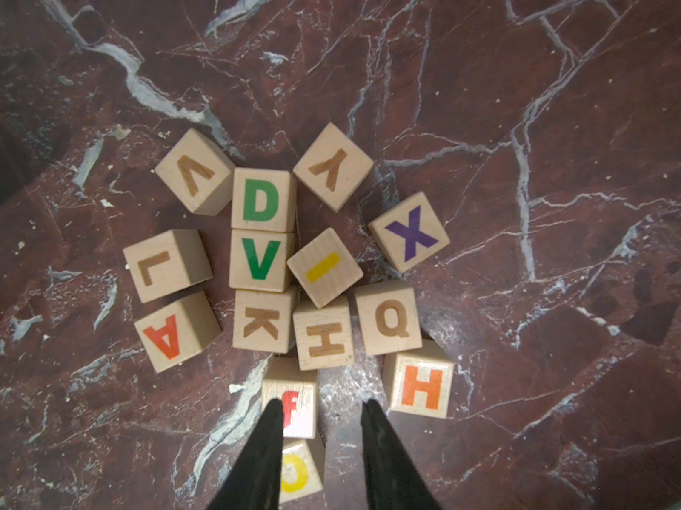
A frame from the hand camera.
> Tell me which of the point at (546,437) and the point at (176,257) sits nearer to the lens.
the point at (176,257)
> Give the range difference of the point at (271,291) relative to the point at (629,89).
-2.4 cm
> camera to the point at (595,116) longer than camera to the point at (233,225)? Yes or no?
yes
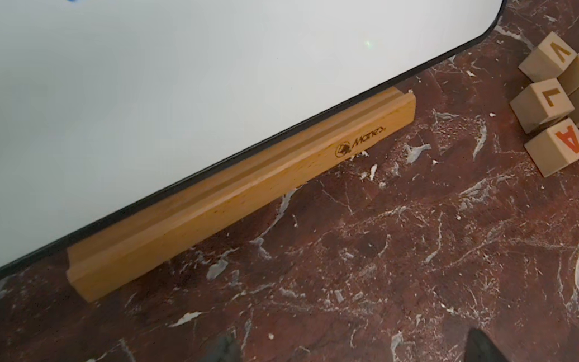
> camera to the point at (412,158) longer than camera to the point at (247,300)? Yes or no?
yes
